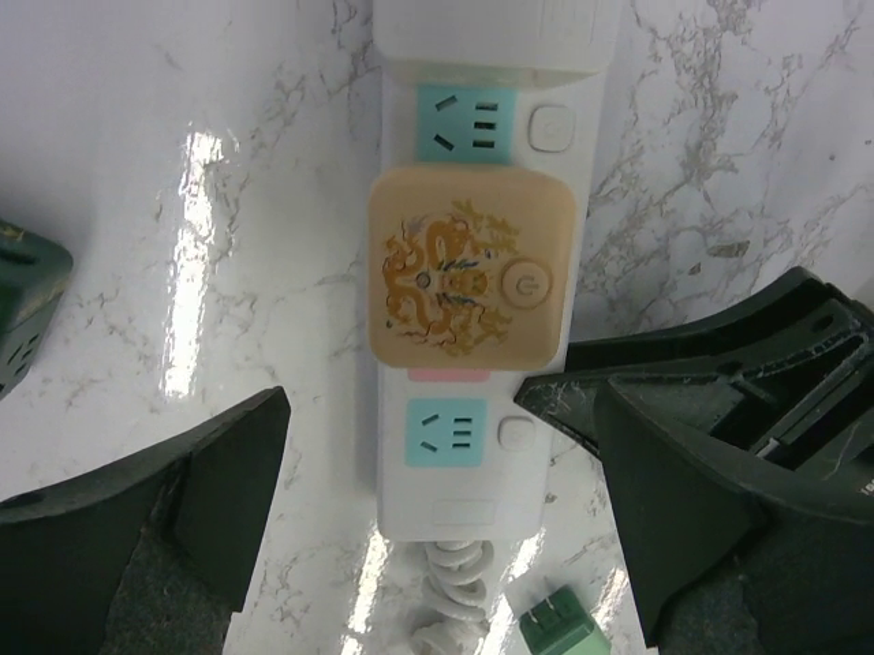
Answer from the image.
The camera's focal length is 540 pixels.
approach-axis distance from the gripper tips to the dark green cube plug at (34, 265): 46 mm
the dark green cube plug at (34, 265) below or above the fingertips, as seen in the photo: above
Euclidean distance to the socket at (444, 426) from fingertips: 87 mm
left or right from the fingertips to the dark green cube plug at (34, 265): left
